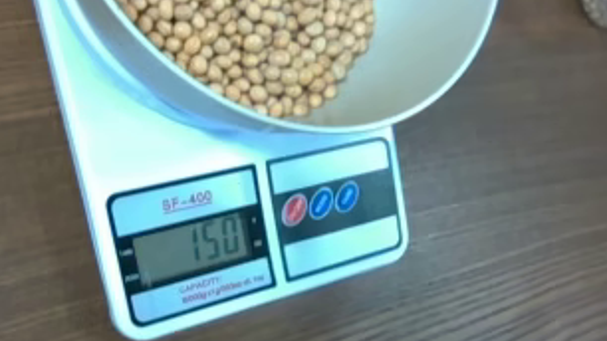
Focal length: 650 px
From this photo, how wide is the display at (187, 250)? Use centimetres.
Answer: 2.0 centimetres
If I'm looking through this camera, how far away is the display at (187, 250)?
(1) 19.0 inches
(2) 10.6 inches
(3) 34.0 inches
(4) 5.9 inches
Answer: 2
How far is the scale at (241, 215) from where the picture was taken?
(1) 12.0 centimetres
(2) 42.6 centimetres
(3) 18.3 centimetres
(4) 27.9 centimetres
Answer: 4
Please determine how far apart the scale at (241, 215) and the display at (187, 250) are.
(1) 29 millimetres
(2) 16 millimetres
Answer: 1
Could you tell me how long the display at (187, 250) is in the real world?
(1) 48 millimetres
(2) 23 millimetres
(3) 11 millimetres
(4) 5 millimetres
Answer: 1
